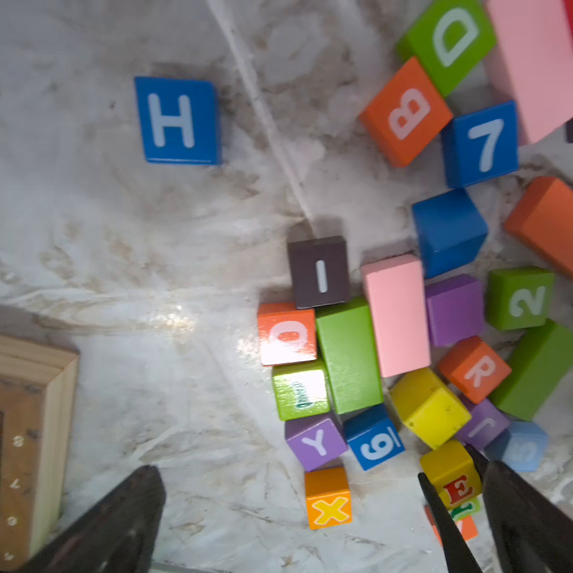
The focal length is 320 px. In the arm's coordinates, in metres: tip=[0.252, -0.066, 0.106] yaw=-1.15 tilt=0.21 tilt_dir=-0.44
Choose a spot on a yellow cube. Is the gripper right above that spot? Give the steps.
Yellow cube: at (432, 410)
Where the gripper would land: (299, 348)
Offset right in the image ≈ 0.070 m
Offset up in the image ≈ -0.034 m
Image right, in the arm's axes = (cos(yaw), sin(yaw)) = (cos(-1.15), sin(-1.15)) = (0.408, -0.913)
Image up, in the arm's axes = (-sin(yaw), cos(yaw)) = (0.913, 0.408)
Move = offset right * image right + offset up * image up = 0.070 * (0.408, -0.913) + (-0.034) * (0.913, 0.408) = (-0.002, -0.078) m
Goal = tip + move = (0.252, -0.066) + (-0.002, -0.078) = (0.250, -0.144) m
Distance to move = sqrt((-0.002)^2 + (-0.078)^2) = 0.078 m
Lined up (within 0.02 m)? 0.078 >= 0.02, so no
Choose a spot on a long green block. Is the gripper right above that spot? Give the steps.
Long green block: at (550, 347)
Where the gripper would land: (299, 348)
Offset right in the image ≈ 0.148 m
Offset up in the image ≈ -0.010 m
Image right, in the arm's axes = (cos(yaw), sin(yaw)) = (cos(-1.15), sin(-1.15)) = (0.408, -0.913)
Image up, in the arm's axes = (-sin(yaw), cos(yaw)) = (0.913, 0.408)
Move = offset right * image right + offset up * image up = 0.148 * (0.408, -0.913) + (-0.010) * (0.913, 0.408) = (0.051, -0.139) m
Goal = tip + move = (0.252, -0.066) + (0.051, -0.139) = (0.303, -0.205) m
Distance to move = sqrt(0.051^2 + (-0.139)^2) = 0.148 m
Lined up (within 0.02 m)? 0.148 >= 0.02, so no
